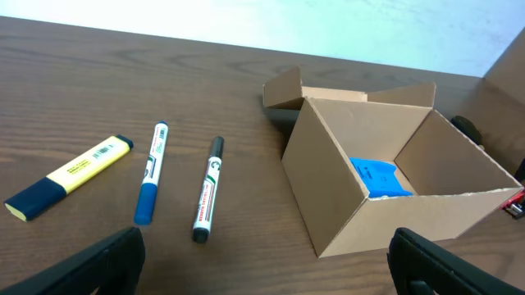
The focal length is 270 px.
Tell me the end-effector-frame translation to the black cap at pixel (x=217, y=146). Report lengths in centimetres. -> Using the gripper's own axes, the move from the fingertips to the black cap at pixel (x=217, y=146) is 5.6 centimetres left, 6.8 centimetres down and 22.0 centimetres forward.
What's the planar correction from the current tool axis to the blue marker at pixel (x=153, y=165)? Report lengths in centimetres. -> Aligning the claw with the blue marker at pixel (x=153, y=165) in the gripper's frame takes 11.5 centimetres left and 6.6 centimetres down.
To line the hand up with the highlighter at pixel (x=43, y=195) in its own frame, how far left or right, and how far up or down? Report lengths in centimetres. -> Move the gripper 18.9 centimetres left and 6.4 centimetres down.
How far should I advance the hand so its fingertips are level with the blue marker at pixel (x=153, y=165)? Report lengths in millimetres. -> It's 170 millimetres.
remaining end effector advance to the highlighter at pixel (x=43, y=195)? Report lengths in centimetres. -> Something like 11.4 centimetres.
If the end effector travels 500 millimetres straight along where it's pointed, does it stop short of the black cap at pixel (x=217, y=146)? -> no
